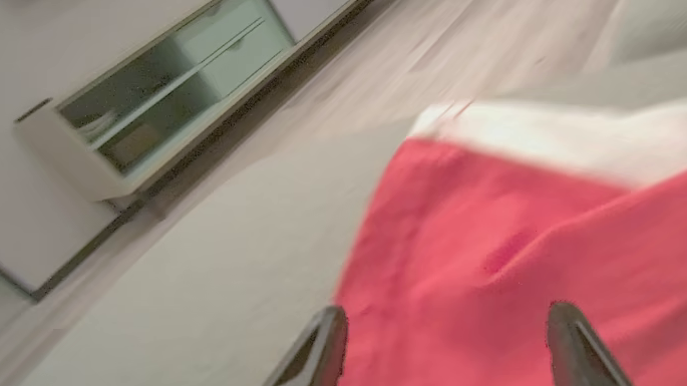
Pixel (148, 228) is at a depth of 1.99 meters.
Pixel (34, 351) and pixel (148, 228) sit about 0.55 meters from each other.
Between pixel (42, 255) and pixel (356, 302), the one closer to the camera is pixel (356, 302).
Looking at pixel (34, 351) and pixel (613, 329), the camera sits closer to pixel (613, 329).
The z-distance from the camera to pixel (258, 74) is 2.28 meters.
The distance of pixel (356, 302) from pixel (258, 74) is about 2.21 meters.
